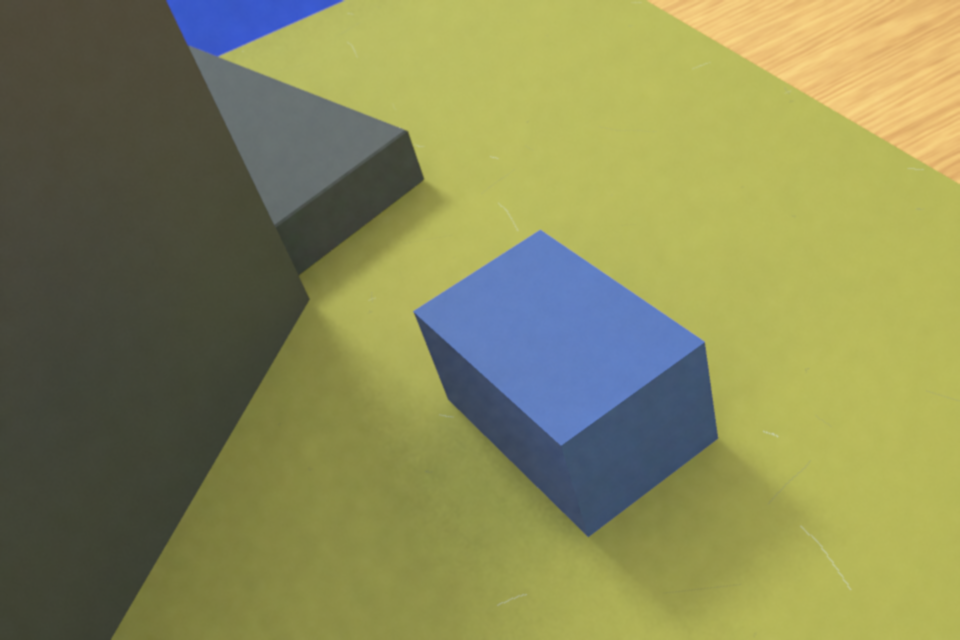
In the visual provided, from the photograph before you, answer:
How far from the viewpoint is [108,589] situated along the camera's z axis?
0.295m

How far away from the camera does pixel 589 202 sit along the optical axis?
1.279ft

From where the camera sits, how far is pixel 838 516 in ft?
0.879

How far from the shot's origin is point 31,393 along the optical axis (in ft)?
0.872

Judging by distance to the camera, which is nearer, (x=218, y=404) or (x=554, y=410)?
(x=554, y=410)

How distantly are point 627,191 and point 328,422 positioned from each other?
0.467 feet

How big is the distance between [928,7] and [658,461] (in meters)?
1.799

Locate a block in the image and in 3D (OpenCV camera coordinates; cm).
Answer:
(571, 377), at (2.4, 1.5, 27.2)

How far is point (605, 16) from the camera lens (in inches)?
19.33

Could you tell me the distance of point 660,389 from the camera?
0.268 meters

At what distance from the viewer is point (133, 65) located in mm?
296

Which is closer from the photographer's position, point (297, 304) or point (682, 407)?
point (682, 407)

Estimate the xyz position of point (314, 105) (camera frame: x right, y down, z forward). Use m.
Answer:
(-0.071, -0.092, 0.443)

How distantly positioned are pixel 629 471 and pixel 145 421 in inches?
5.61

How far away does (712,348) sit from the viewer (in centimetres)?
32.1

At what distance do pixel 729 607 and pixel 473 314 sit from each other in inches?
4.17

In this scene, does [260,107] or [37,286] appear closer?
[37,286]

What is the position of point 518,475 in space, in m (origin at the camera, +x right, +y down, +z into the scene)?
(0.011, 0.046, 0.304)
